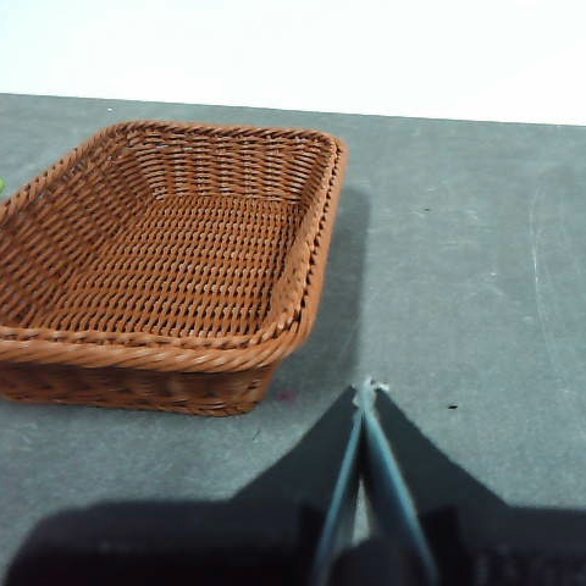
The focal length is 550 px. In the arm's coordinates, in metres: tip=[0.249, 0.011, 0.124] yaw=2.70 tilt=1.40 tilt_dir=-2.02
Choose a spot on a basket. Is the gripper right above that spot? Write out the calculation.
Basket: pixel (147, 277)
Going straight down, the gripper lands: below the image
Error right in the image ≈ -0.137 m
Error up in the image ≈ 0.205 m
Image right, in the arm's axes = (cos(yaw), sin(yaw)) = (cos(2.70), sin(2.70)) = (-0.904, 0.427)
Image up, in the arm's axes = (-sin(yaw), cos(yaw)) = (-0.427, -0.904)
Move = error right · image right + error up · image up = -0.137 · (-0.904, 0.427) + 0.205 · (-0.427, -0.904) = (0.036, -0.244) m
Goal = tip + move = (0.249, 0.011) + (0.036, -0.244) = (0.285, -0.233) m
Distance to move = √(0.036² + (-0.244)²) = 0.247 m
Lined up (within 0.02 m)? 0.247 ≥ 0.02, so no
